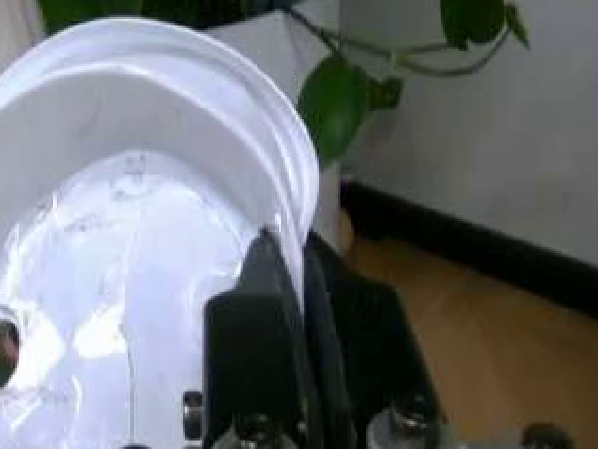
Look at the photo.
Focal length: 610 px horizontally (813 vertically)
How far away does the point at (87, 415) sit from the point where this was shot in centimetres? Tell me briefly.
Roughly 15.5 cm from the viewpoint.
Estimate, in the real 3D scene, the distance from the point at (87, 415) to the point at (457, 78). I need it in centimetres. Tell me briefly.
Roughly 97.0 cm.
Distance of the point at (161, 44) relative to the point at (183, 265) in centimetres? Tell me briefly.
4.5 cm
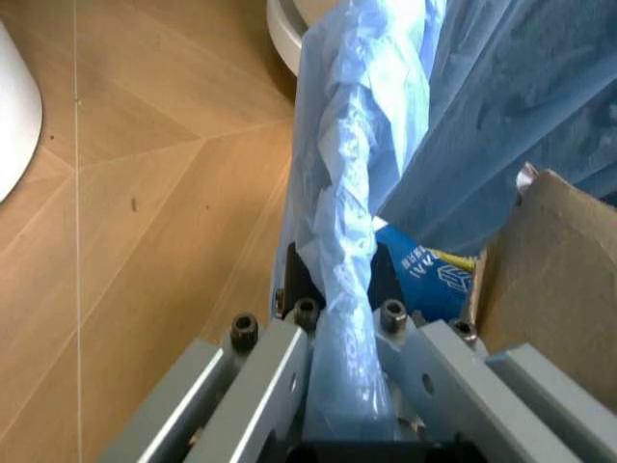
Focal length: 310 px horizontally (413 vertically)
How far away does the point at (90, 379) sit from the point where this was shot in centimetres? Tell me briefly.
Roughly 39.3 cm from the viewpoint.
Estimate, in the real 3D scene, the distance from the point at (90, 379) to the point at (242, 88). I need it in centimetres. Tell me briefly.
Roughly 43.2 cm.
Distance of the point at (34, 203) relative to the point at (107, 292) in centimetres? Tell me briefly.
16.7 cm
